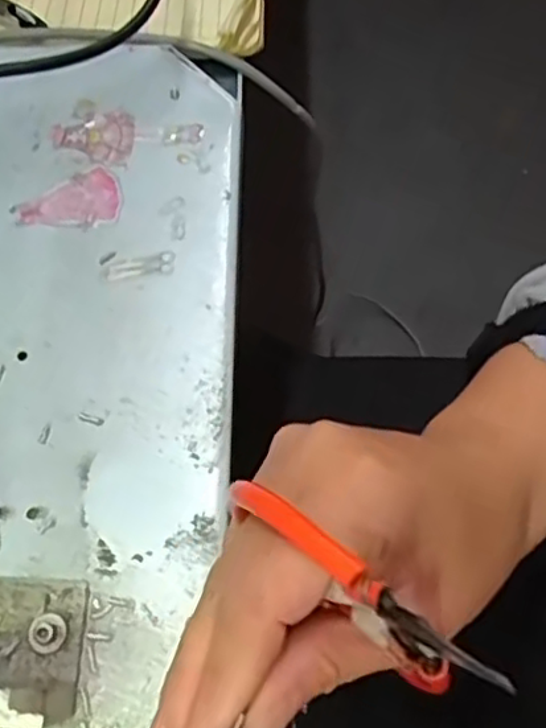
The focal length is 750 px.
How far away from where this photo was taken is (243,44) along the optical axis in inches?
13.57

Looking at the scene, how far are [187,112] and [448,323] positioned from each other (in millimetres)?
819

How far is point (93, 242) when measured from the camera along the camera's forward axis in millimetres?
308

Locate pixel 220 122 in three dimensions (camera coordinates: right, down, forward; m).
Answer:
(-0.024, -0.108, 0.326)

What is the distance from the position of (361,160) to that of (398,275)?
34.5 centimetres

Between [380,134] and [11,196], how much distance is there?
1087 mm

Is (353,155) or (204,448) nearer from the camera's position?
(204,448)

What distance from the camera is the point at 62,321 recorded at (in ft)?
0.972

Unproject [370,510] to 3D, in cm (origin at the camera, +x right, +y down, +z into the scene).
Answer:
(2.4, 3.5, 18.7)

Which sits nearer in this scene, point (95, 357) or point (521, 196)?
point (95, 357)

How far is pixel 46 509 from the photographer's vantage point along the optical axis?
27.3 cm

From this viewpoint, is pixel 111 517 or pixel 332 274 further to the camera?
pixel 332 274

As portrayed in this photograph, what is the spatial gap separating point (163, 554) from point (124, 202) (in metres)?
0.146

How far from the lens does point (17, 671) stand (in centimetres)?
25.3

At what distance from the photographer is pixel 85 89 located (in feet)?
1.080

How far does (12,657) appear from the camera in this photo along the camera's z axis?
254mm

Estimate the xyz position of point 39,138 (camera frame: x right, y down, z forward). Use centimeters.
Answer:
(-10.5, -10.2, 32.5)

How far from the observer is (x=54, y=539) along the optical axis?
26.9 cm

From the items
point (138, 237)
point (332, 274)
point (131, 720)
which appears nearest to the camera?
point (131, 720)

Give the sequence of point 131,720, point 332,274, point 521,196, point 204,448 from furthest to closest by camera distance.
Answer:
point 521,196, point 332,274, point 204,448, point 131,720

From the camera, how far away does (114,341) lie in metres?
0.294

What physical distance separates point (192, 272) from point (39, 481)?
0.100 meters

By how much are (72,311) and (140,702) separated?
0.472 feet
